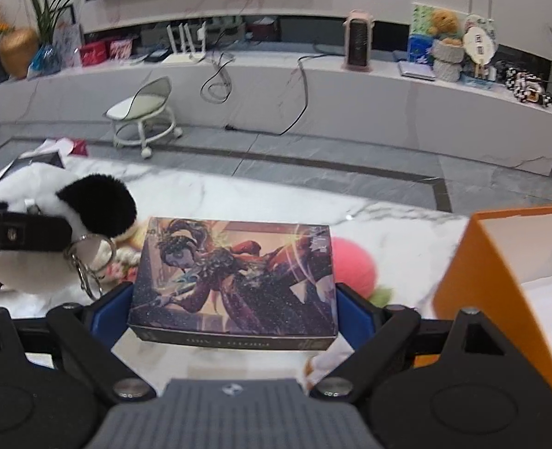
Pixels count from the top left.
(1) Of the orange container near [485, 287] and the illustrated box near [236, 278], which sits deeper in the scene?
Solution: the orange container
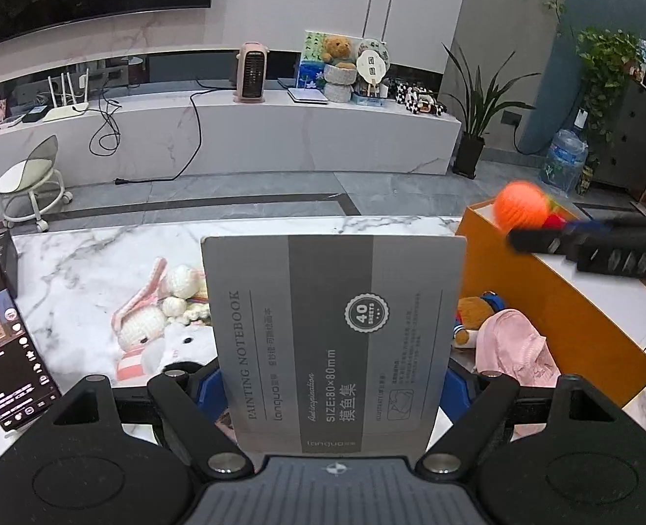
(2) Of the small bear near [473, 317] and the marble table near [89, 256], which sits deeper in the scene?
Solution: the marble table
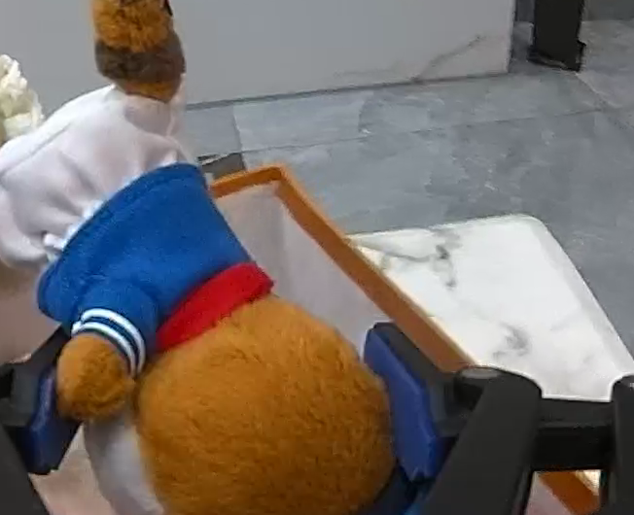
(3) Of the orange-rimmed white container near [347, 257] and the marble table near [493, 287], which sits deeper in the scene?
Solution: the marble table
